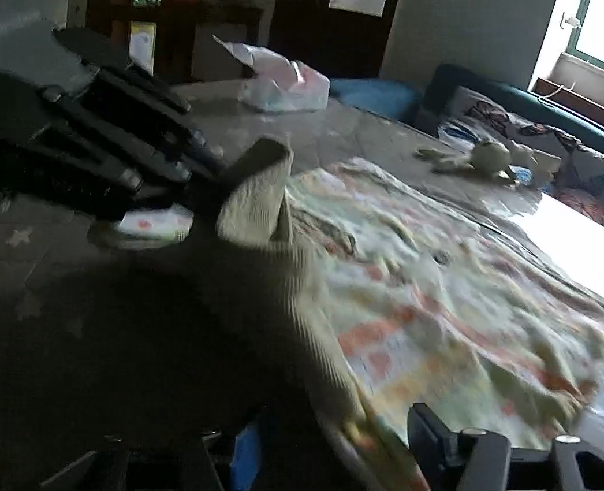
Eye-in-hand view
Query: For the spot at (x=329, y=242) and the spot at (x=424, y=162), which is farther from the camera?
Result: the spot at (x=424, y=162)
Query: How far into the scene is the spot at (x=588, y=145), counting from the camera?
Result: 57.8 in
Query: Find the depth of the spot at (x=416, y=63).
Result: 79.0 in
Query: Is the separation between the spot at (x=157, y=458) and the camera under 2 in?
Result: no
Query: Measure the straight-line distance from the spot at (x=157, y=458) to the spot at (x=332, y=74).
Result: 107.1 in
